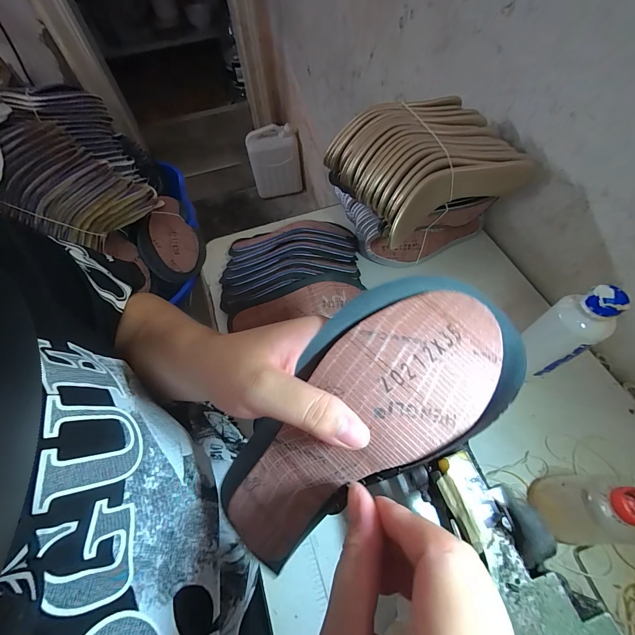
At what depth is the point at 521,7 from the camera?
38.1cm

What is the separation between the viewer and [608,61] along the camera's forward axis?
32.5 cm

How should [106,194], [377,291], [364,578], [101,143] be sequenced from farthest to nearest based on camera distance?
[101,143] → [106,194] → [377,291] → [364,578]

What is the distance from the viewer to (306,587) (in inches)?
13.44

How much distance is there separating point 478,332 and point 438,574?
4.50 inches

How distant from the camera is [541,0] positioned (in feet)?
1.19

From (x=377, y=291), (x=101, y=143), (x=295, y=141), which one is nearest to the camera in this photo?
(x=377, y=291)

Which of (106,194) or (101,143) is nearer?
(106,194)

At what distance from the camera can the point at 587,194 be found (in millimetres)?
393

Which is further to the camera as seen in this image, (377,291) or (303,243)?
(303,243)

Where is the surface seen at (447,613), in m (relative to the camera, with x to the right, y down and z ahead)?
(0.042, 0.095, 0.100)

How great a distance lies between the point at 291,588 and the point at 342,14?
124.5 centimetres

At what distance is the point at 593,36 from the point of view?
0.33 meters

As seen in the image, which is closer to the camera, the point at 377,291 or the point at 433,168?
the point at 377,291

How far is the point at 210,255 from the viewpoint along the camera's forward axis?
58.9 centimetres

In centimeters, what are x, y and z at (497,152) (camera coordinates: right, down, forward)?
(23.8, -21.8, 40.8)

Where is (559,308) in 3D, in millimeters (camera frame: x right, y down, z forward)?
(263, -10, 336)

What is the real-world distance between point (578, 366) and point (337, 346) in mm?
444

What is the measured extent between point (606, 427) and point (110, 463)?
539 millimetres

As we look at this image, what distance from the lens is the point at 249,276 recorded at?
1.730 feet

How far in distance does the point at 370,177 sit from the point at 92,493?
414 millimetres

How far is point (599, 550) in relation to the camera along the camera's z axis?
1.089 ft

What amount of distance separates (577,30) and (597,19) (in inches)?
0.82
